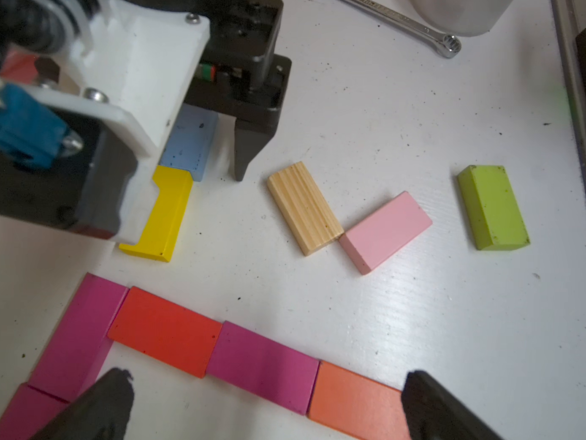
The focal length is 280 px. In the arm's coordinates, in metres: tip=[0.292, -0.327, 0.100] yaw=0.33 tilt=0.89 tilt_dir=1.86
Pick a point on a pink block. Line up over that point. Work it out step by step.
Pink block: pixel (398, 221)
Where the gripper would land: (264, 373)
Gap right in the picture ~ 0.092 m
Gap up in the picture ~ 0.088 m
Picture right, in the arm's axes = (cos(yaw), sin(yaw)) = (cos(0.33), sin(0.33)) = (0.946, 0.324)
Picture up, in the arm's axes = (-sin(yaw), cos(yaw)) = (-0.324, 0.946)
Move = gap right * picture right + gap up * picture up = 0.092 * (0.946, 0.324) + 0.088 * (-0.324, 0.946) = (0.059, 0.113) m
Goal = tip + move = (0.292, -0.327) + (0.059, 0.113) = (0.351, -0.214) m
Length of the move = sqrt(0.059**2 + 0.113**2) = 0.127 m
Lined up before moving (within 0.02 m)? 0.127 >= 0.02, so no
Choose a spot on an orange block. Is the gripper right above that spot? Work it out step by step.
Orange block: pixel (353, 405)
Where the gripper would land: (264, 373)
Gap right in the picture ~ 0.050 m
Gap up in the picture ~ -0.015 m
Picture right, in the arm's axes = (cos(yaw), sin(yaw)) = (cos(0.33), sin(0.33)) = (0.946, 0.324)
Picture up, in the arm's axes = (-sin(yaw), cos(yaw)) = (-0.324, 0.946)
Move = gap right * picture right + gap up * picture up = 0.050 * (0.946, 0.324) + (-0.015) * (-0.324, 0.946) = (0.052, 0.002) m
Goal = tip + move = (0.292, -0.327) + (0.052, 0.002) = (0.344, -0.325) m
Length of the move = sqrt(0.052**2 + 0.002**2) = 0.052 m
Lined up (within 0.02 m)? 0.052 >= 0.02, so no
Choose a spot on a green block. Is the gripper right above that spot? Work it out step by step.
Green block: pixel (494, 214)
Where the gripper would land: (264, 373)
Gap right in the picture ~ 0.165 m
Gap up in the picture ~ 0.095 m
Picture right, in the arm's axes = (cos(yaw), sin(yaw)) = (cos(0.33), sin(0.33)) = (0.946, 0.324)
Picture up, in the arm's axes = (-sin(yaw), cos(yaw)) = (-0.324, 0.946)
Move = gap right * picture right + gap up * picture up = 0.165 * (0.946, 0.324) + 0.095 * (-0.324, 0.946) = (0.125, 0.143) m
Goal = tip + move = (0.292, -0.327) + (0.125, 0.143) = (0.417, -0.184) m
Length of the move = sqrt(0.125**2 + 0.143**2) = 0.190 m
Lined up (within 0.02 m)? 0.190 >= 0.02, so no
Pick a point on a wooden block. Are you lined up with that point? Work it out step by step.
Wooden block: pixel (311, 220)
Where the gripper would land: (264, 373)
Gap right in the picture ~ 0.031 m
Gap up in the picture ~ 0.089 m
Picture right, in the arm's axes = (cos(yaw), sin(yaw)) = (cos(0.33), sin(0.33)) = (0.946, 0.324)
Picture up, in the arm's axes = (-sin(yaw), cos(yaw)) = (-0.324, 0.946)
Move = gap right * picture right + gap up * picture up = 0.031 * (0.946, 0.324) + 0.089 * (-0.324, 0.946) = (0.000, 0.094) m
Goal = tip + move = (0.292, -0.327) + (0.000, 0.094) = (0.292, -0.233) m
Length of the move = sqrt(0.000**2 + 0.094**2) = 0.094 m
Lined up (within 0.02 m)? 0.094 >= 0.02, so no
